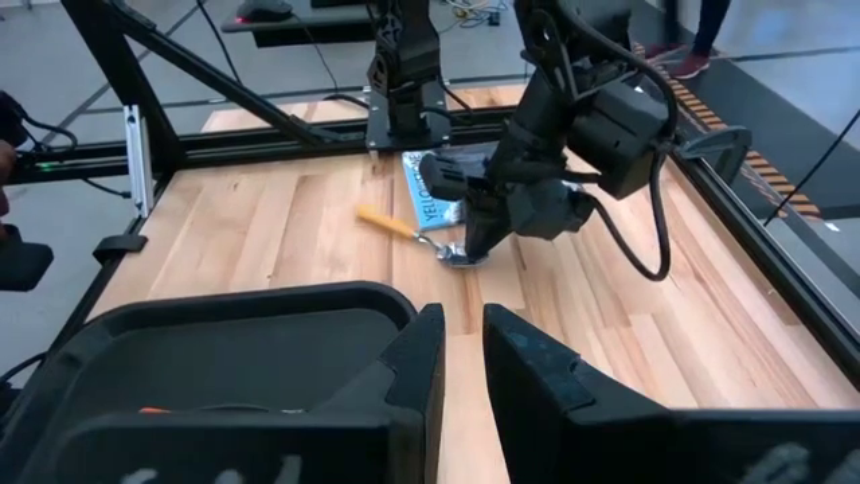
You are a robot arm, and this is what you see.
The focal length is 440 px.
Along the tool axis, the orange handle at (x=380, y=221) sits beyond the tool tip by 0.42 m.
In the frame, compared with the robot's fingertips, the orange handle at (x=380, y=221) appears higher.
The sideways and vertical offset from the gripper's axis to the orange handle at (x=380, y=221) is 0.07 m left and 0.11 m down.
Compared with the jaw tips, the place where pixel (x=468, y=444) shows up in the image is lower.
